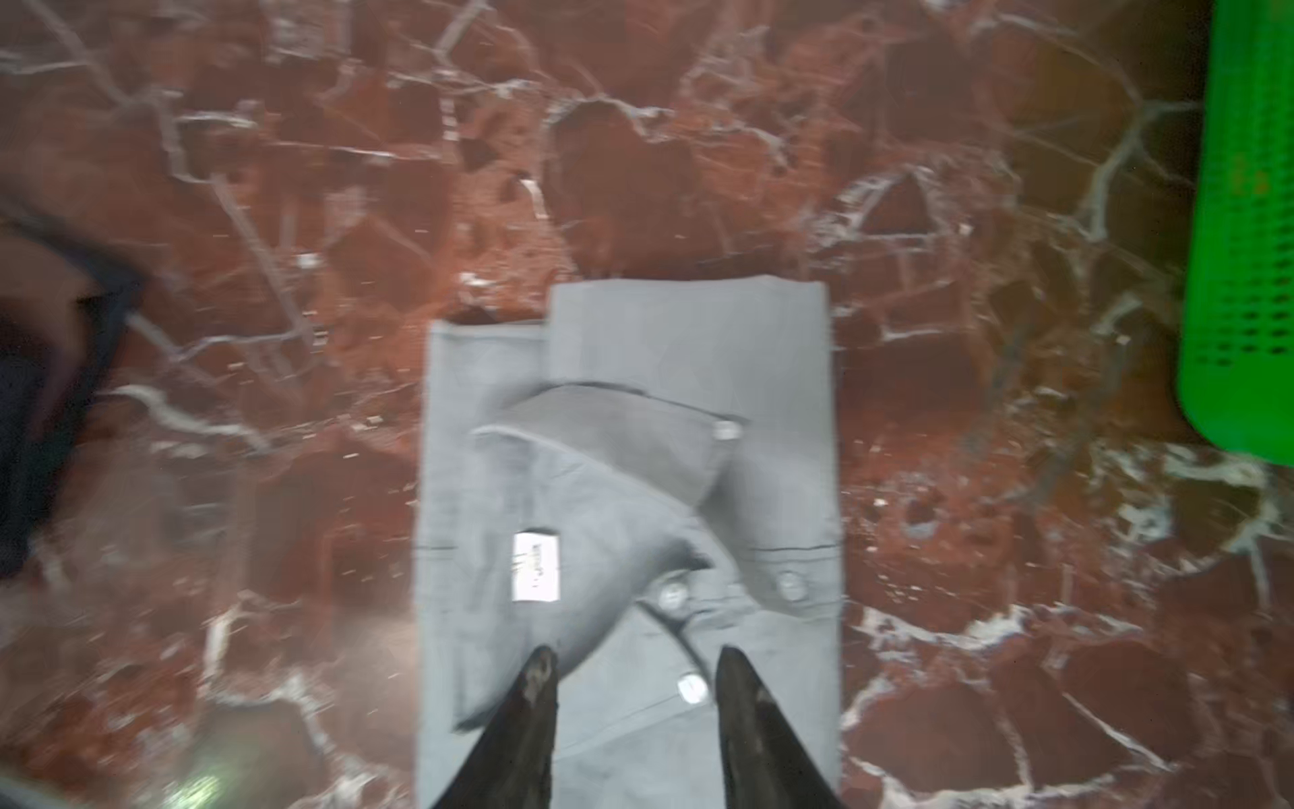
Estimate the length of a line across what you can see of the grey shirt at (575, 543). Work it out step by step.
Real size ≈ 22.4 cm
Opposite edges: (415, 544), (839, 542)
Size in the image = √((839 - 415)² + (544 - 542)²) = 424 px
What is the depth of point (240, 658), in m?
0.281
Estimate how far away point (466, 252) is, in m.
0.290
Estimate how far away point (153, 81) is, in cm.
31.9
